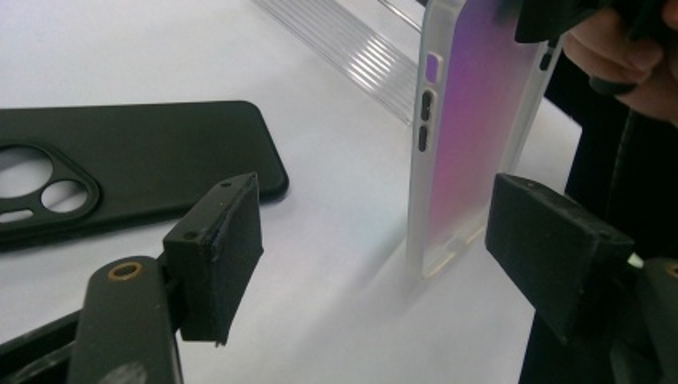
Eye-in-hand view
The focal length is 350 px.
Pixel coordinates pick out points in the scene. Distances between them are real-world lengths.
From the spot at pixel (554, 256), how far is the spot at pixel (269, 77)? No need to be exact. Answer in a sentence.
That's roughly 24 centimeters.
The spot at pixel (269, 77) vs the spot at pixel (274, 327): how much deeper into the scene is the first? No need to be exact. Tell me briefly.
10 centimeters behind.
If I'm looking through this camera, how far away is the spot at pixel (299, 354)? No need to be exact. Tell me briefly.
Somewhere near 18 centimeters.
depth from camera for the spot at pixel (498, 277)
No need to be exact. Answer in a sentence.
It's roughly 25 centimeters from the lens.
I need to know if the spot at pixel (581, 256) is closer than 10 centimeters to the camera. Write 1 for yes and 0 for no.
1
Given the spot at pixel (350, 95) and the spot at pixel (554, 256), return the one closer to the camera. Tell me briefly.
The spot at pixel (554, 256).
